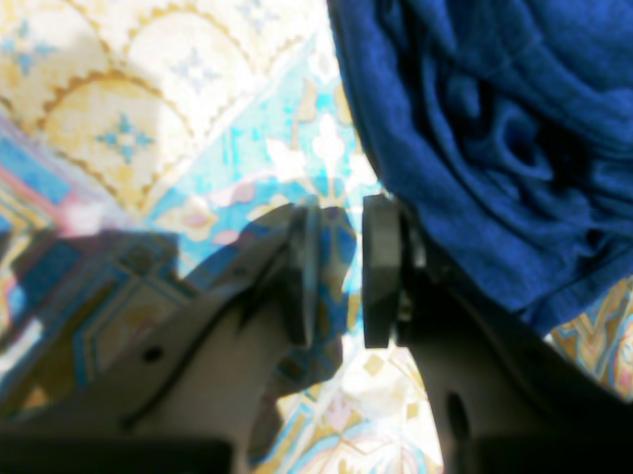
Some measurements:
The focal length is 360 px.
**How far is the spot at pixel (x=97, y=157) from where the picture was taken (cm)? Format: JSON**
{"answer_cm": 10.3}

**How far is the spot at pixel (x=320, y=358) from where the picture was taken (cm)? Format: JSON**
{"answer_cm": 13.4}

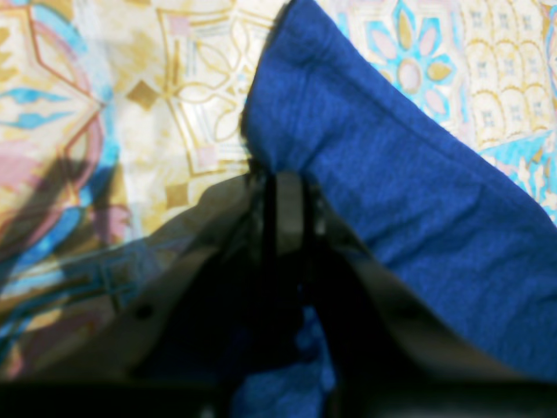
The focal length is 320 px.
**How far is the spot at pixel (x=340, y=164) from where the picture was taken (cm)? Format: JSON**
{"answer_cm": 13.1}

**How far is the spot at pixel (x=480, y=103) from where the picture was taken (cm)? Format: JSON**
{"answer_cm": 18.1}

